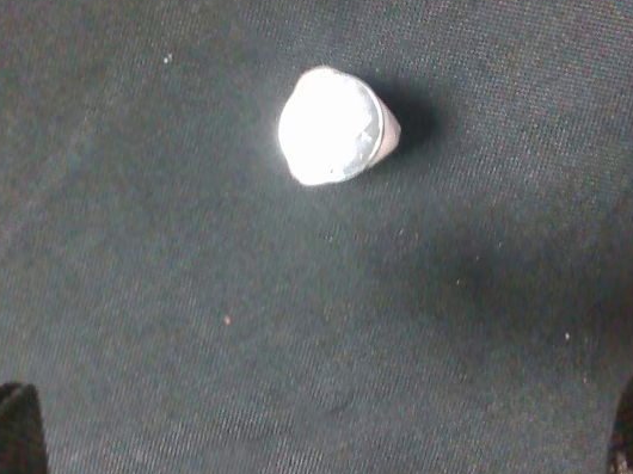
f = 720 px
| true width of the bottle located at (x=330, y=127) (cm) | 3.7 |
